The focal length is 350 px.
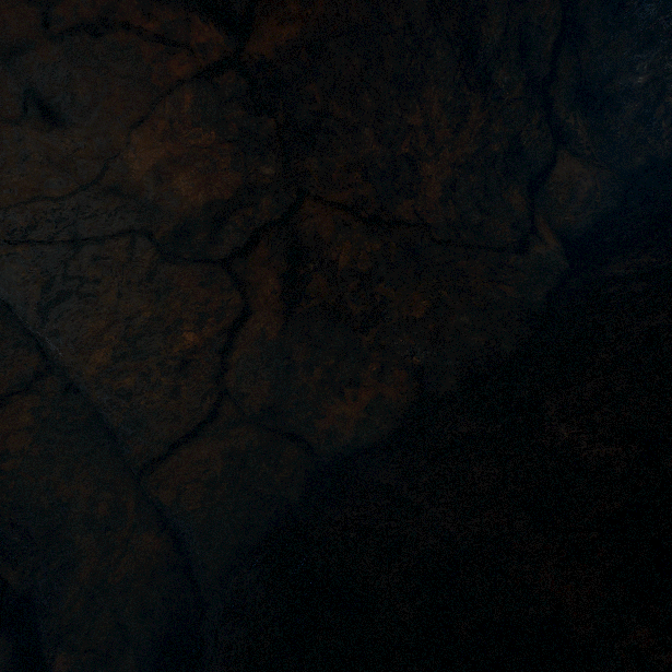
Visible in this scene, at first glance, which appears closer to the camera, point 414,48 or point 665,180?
point 414,48

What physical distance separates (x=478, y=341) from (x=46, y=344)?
4122 mm

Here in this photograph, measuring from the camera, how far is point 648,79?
5183 millimetres

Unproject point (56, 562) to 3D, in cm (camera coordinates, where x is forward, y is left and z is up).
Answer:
(305, 246, -199)

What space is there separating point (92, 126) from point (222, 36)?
1492mm

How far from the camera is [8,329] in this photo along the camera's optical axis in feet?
10.4

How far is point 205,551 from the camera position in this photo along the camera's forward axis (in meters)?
2.92

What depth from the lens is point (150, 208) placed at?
135 inches

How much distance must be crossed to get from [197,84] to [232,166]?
2.51 feet

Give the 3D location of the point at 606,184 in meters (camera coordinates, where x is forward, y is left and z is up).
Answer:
(5.17, -3.98, 2.23)

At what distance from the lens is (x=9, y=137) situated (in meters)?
2.79

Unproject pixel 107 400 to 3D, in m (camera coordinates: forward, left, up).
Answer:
(3.31, 2.17, -0.61)

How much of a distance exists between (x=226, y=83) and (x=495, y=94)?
3467mm

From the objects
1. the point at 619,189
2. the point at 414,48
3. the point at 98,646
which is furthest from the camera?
the point at 619,189

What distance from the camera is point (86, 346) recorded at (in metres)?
3.24

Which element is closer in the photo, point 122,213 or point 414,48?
point 122,213

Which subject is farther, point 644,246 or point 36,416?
point 644,246

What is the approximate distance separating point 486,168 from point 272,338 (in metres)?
3.81

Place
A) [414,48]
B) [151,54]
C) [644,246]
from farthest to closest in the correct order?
[414,48], [644,246], [151,54]

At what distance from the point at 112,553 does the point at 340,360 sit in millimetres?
2651

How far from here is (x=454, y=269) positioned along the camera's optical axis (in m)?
3.98

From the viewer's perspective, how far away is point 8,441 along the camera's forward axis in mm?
3037

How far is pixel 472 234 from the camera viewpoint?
4559mm
